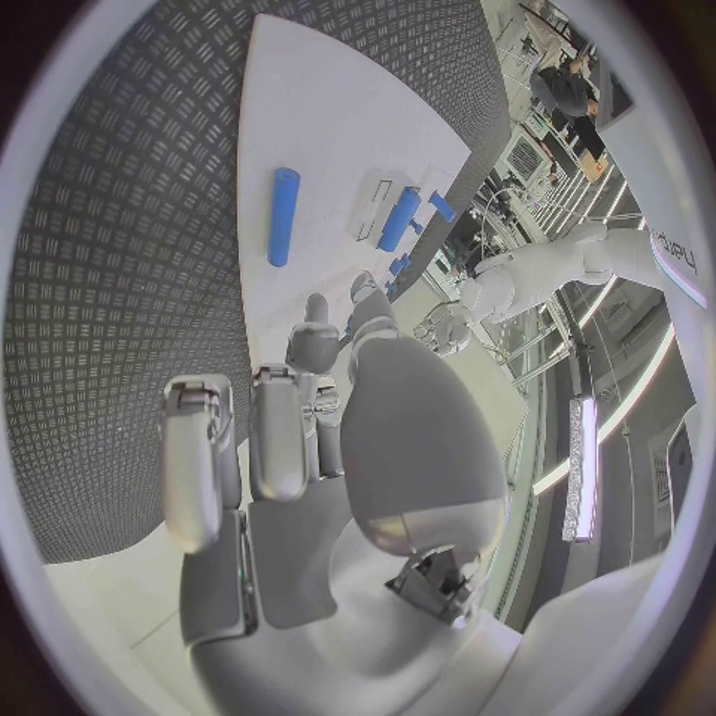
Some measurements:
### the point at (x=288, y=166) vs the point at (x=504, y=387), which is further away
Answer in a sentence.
Between the point at (x=288, y=166) and the point at (x=504, y=387), the object deeper in the scene is the point at (x=504, y=387).

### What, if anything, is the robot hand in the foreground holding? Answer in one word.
Nothing

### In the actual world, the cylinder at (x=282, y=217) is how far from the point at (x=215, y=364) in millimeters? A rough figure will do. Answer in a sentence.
The direct distance between the cylinder at (x=282, y=217) and the point at (x=215, y=364) works out to 134 mm.

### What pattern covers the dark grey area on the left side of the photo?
Groups of short parallel dashes

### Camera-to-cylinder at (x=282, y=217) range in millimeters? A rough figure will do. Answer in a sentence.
The depth at the cylinder at (x=282, y=217) is 101 mm.

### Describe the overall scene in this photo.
A fisheye view looks past a grey and white robot hand toward a white surface with several blue pieces on it, including two cylinder-like ones. A dark patterned floor lies on the left. On the right are another white robot arm, bright strip lights and a cluttered background with a person in dark clothes.

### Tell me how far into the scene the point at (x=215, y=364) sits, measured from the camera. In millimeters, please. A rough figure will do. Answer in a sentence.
From where the picture was taken, the point at (x=215, y=364) is about 169 mm away.

